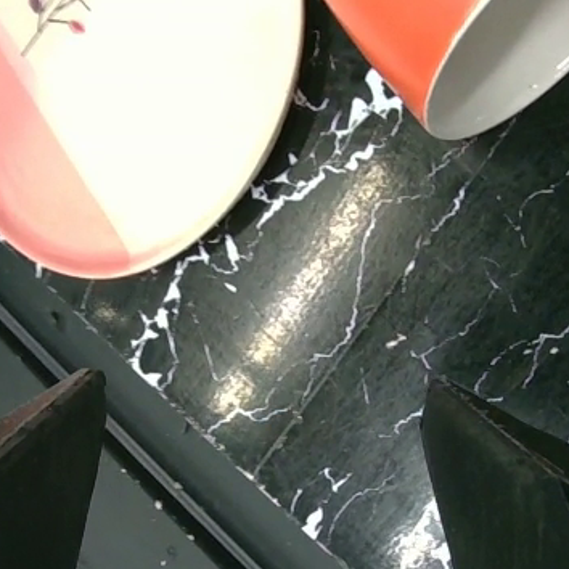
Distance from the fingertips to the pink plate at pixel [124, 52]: 21 centimetres.
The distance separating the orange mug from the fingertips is 11 centimetres.
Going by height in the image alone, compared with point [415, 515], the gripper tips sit higher.
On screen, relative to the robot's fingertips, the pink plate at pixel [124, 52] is higher.
